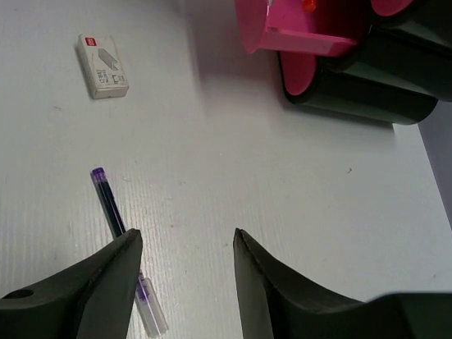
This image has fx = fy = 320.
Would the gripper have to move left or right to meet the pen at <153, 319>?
Left

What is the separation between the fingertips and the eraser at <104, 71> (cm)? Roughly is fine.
20 centimeters

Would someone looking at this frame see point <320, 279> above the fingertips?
No

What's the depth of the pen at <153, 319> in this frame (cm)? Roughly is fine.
25 centimeters

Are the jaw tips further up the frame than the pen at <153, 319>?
Yes

